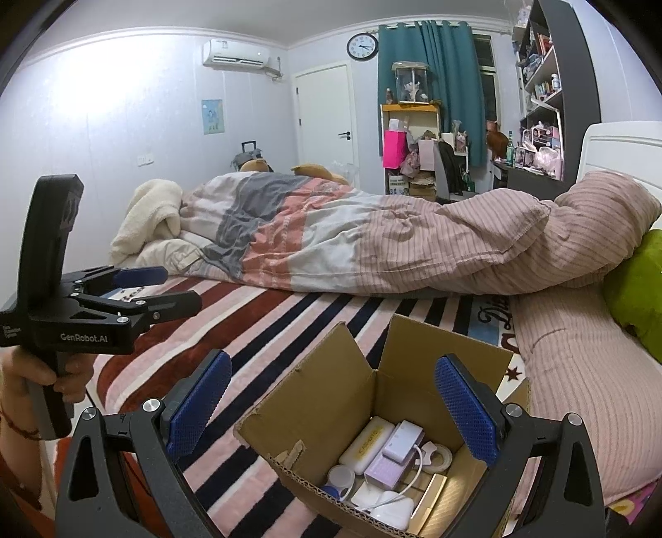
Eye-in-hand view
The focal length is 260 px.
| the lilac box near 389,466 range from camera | 22.7 centimeters |
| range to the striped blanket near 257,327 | 51.2 centimeters |
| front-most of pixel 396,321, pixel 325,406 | pixel 325,406 |
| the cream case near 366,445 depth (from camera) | 26.3 centimeters |
